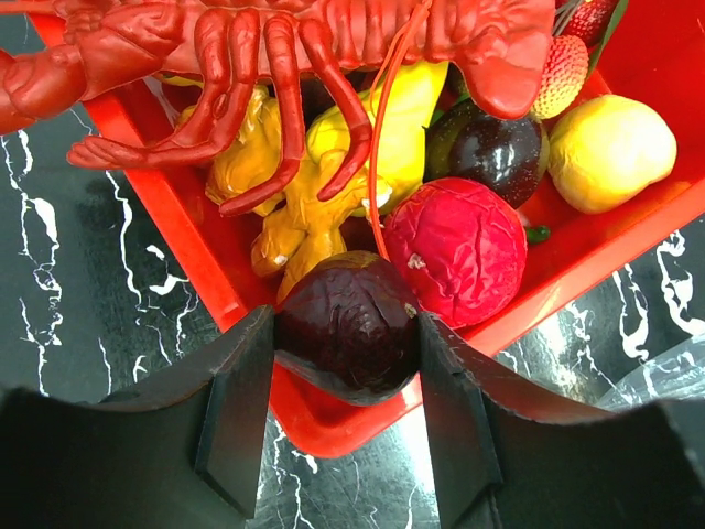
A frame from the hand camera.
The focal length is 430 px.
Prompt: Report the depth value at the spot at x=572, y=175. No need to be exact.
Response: The estimated depth of the spot at x=572, y=175 from the camera is 23 cm.

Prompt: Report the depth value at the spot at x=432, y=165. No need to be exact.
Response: The estimated depth of the spot at x=432, y=165 from the camera is 22 cm.

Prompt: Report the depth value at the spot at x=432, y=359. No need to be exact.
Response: The estimated depth of the spot at x=432, y=359 from the camera is 11 cm.

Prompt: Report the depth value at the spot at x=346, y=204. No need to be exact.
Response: The estimated depth of the spot at x=346, y=204 from the camera is 19 cm.

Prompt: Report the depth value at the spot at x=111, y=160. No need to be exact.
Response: The estimated depth of the spot at x=111, y=160 from the camera is 16 cm.

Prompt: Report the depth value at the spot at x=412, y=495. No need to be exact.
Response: The estimated depth of the spot at x=412, y=495 from the camera is 25 cm.

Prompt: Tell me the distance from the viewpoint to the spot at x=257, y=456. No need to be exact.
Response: The spot at x=257, y=456 has a depth from the camera of 11 cm.

